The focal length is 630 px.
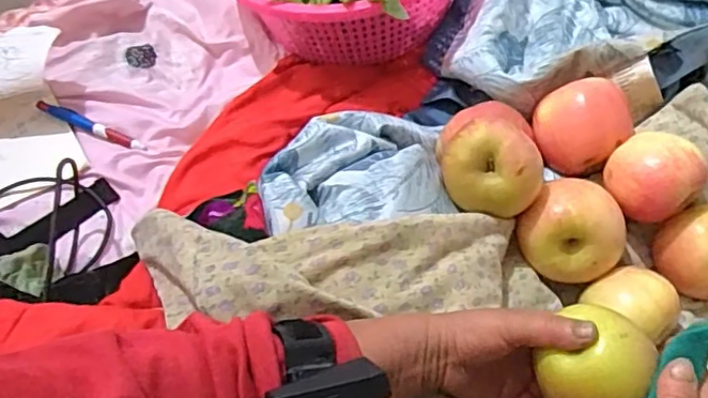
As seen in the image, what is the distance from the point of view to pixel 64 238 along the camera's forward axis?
0.649 meters

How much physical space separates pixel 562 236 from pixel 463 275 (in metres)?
0.106

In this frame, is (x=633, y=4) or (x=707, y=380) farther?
(x=633, y=4)

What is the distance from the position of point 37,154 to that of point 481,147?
0.490m

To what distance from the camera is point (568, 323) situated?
0.416m

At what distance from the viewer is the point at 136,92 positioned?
0.764 m

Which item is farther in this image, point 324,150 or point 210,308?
point 324,150

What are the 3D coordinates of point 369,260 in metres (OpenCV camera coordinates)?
(0.012, 0.048, 0.493)

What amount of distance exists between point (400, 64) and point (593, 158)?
27.1 cm

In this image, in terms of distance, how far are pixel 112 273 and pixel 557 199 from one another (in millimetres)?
410

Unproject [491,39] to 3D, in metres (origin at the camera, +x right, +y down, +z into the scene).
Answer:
(0.149, -0.174, 0.688)

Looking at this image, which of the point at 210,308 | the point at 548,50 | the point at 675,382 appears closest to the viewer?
the point at 675,382

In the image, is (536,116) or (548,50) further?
(548,50)

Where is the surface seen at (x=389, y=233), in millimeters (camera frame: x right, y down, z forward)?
(28, 27, 500)

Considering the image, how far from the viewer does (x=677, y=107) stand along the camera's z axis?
0.641 metres

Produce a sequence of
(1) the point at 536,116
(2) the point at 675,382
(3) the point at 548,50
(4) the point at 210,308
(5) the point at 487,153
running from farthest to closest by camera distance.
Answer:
(3) the point at 548,50 → (1) the point at 536,116 → (5) the point at 487,153 → (4) the point at 210,308 → (2) the point at 675,382

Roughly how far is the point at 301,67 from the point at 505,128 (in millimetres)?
310

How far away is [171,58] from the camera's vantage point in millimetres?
800

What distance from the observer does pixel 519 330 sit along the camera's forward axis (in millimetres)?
421

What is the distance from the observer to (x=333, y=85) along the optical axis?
2.477 feet

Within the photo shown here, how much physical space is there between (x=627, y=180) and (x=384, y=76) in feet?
1.041

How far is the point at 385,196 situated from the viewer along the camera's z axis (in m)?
0.535

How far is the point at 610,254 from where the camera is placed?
1.824 ft
